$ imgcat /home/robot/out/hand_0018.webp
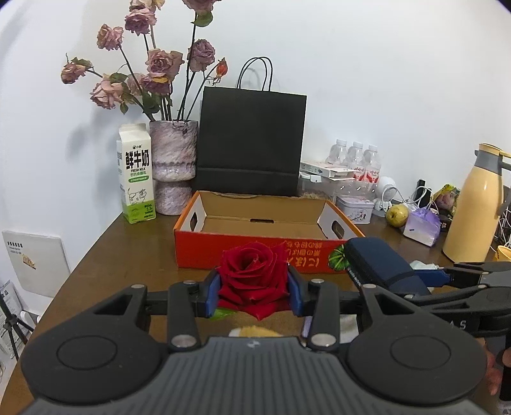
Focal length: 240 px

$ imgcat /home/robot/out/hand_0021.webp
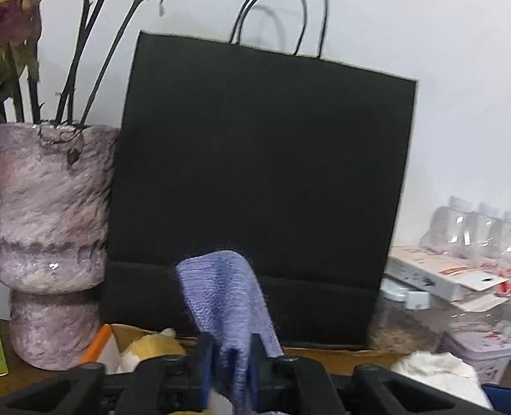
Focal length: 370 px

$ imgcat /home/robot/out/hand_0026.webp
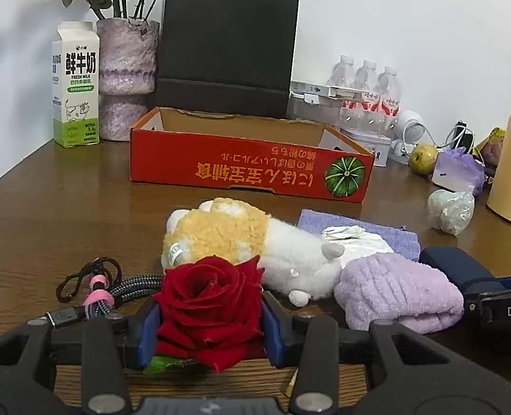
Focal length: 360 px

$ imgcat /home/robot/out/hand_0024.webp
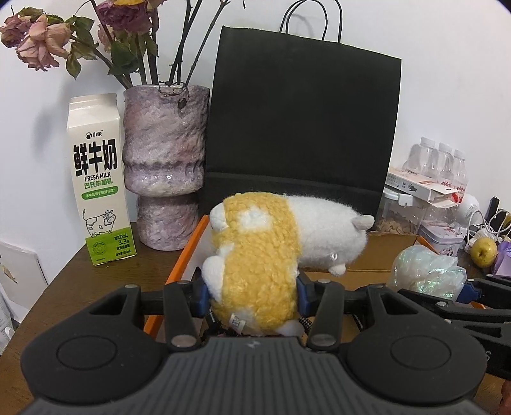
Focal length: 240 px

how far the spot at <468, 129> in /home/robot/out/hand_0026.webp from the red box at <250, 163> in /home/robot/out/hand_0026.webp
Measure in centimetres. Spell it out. eighty centimetres
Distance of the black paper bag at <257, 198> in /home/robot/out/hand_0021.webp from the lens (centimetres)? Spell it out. thirty centimetres
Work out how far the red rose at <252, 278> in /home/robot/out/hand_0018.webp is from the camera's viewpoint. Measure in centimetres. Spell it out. thirteen centimetres
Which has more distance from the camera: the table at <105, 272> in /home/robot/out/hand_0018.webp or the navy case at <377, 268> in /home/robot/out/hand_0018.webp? the table
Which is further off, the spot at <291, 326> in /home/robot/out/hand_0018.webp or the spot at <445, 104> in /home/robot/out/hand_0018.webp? the spot at <445, 104> in /home/robot/out/hand_0018.webp
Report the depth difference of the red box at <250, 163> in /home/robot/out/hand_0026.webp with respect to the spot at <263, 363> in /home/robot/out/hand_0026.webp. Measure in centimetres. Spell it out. twenty-five centimetres
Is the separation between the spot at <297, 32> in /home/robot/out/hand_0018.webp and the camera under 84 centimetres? yes
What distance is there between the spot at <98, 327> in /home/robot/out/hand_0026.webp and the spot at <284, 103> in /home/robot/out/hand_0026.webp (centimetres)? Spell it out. sixty-two centimetres
